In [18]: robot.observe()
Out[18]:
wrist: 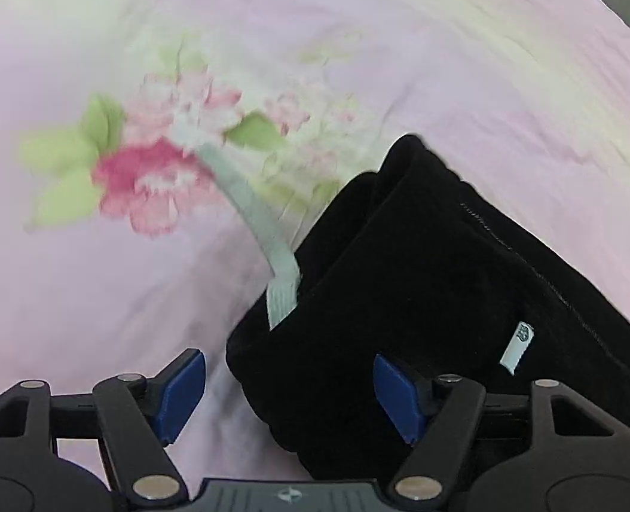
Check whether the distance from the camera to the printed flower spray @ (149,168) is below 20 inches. yes
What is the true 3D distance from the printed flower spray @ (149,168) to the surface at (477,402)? 8.8 inches
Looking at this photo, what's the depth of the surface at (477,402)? 3.5 inches
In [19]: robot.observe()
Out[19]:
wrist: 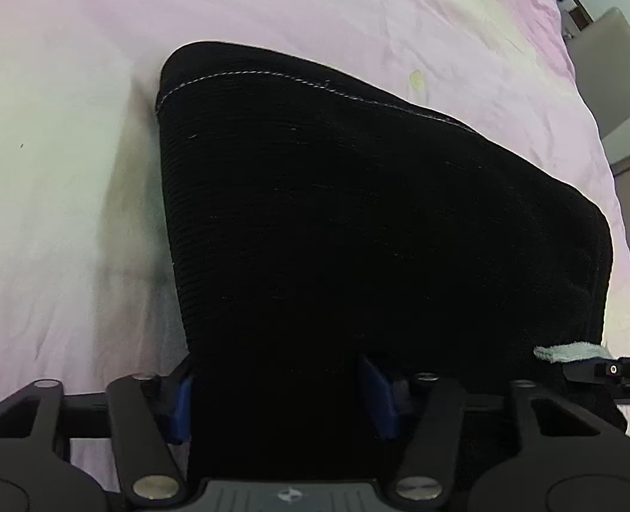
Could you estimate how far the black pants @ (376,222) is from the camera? 6.3 inches
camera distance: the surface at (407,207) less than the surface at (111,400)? no
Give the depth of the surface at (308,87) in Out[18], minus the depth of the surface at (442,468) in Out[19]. 10.6 inches
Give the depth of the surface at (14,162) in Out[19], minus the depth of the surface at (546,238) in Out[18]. -9.9 inches
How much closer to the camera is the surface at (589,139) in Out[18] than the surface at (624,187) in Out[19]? 37.9 inches
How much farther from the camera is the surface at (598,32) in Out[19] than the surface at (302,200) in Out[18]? 24.0 inches
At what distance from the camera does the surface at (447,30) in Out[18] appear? 19.3 inches
